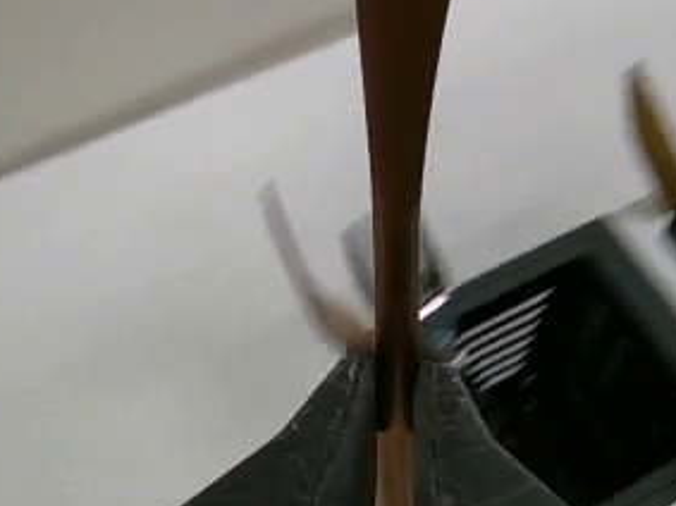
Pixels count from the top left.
Looking at the spot at x=51, y=426 and the spot at x=662, y=304, the camera sits closer to the spot at x=662, y=304.
Given the spot at x=113, y=127 and the spot at x=58, y=421, the farther one from the lens is the spot at x=113, y=127.
Of the two, the spot at x=275, y=337 and the spot at x=562, y=41, the farther is the spot at x=562, y=41.
In camera coordinates, the spot at x=56, y=213 has a depth of 48 cm.
distance from the spot at x=113, y=127 to the spot at x=51, y=426 is roughly 17 cm
